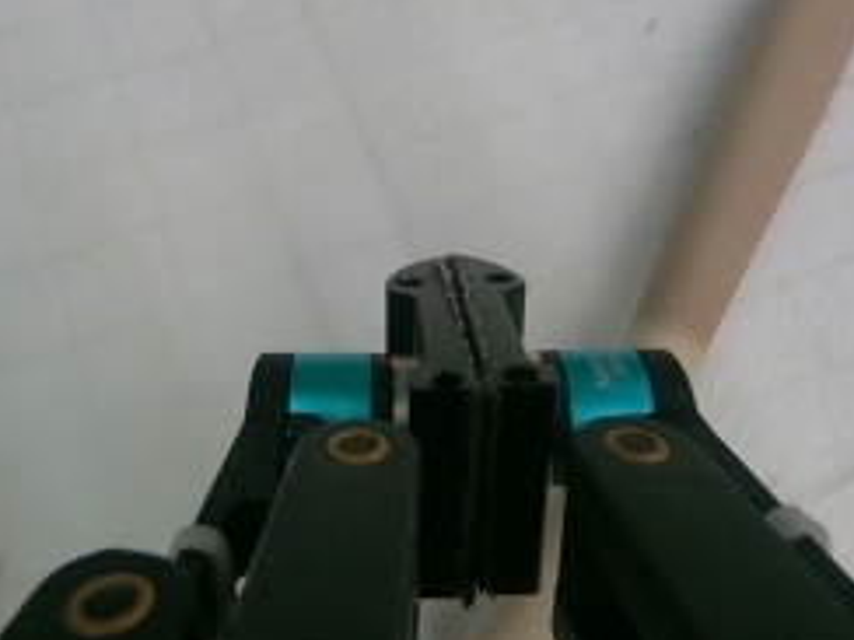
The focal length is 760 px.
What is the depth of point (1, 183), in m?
0.16
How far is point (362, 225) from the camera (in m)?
0.16
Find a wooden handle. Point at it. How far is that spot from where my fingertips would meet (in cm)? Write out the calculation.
Where the fingertips would meet: pixel (430, 340), depth ≈ 11.2 cm
Wooden handle: pixel (796, 57), depth ≈ 17.2 cm
Forward = object depth - fingertip depth = 17.2 - 11.2 = 6.0 cm
Right of the fingertips ≈ 8.8 cm
Down from the fingertips ≈ -6.1 cm
Distance = √(forward² + right² + down²) = √(6.0² + 8.8² + (-6.1)²) = 12.3 cm
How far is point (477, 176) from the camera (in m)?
0.17
